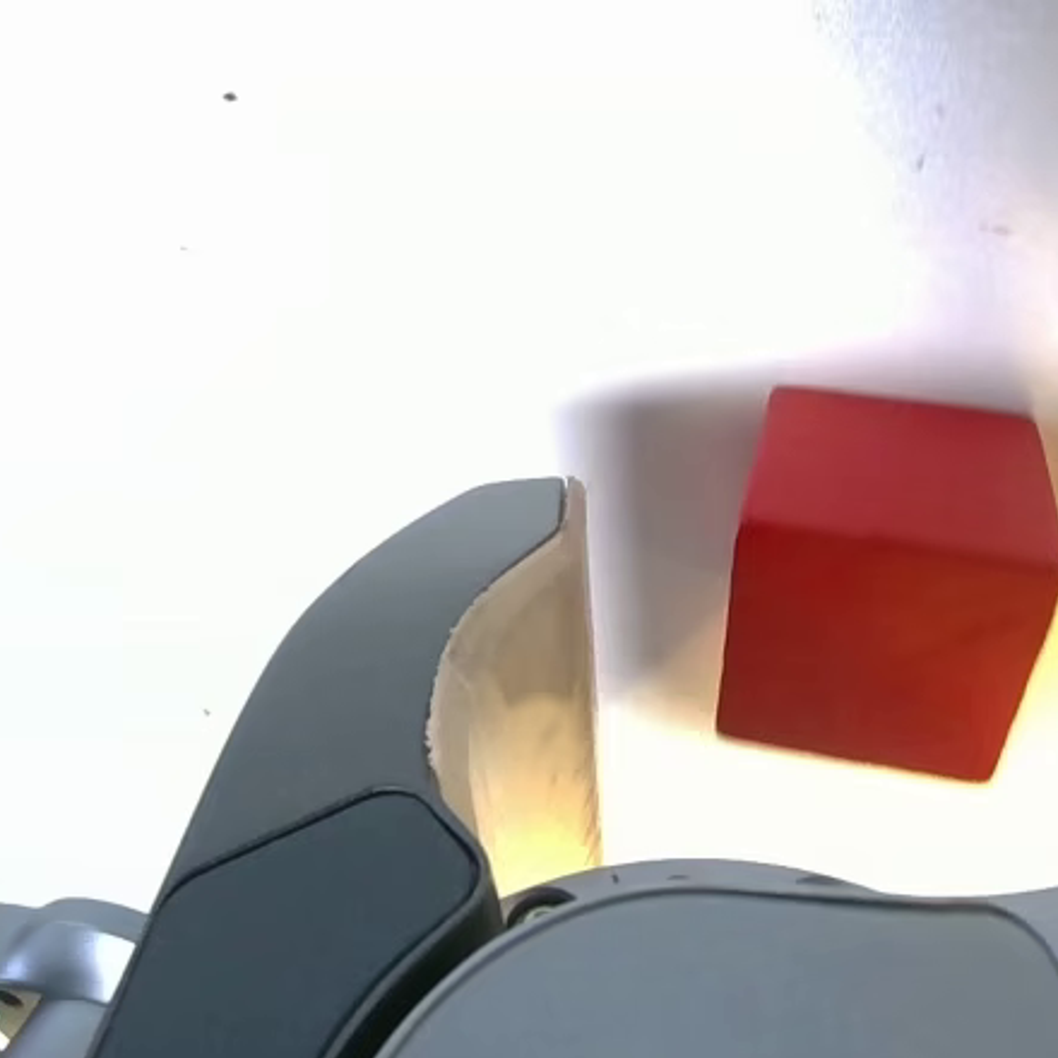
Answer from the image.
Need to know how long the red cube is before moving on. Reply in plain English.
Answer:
The longest side of the red cube is approximately 5.4 centimetres.
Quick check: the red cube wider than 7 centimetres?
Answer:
No
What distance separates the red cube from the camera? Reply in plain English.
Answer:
The distance from the camera to the red cube is 11.1 centimetres.
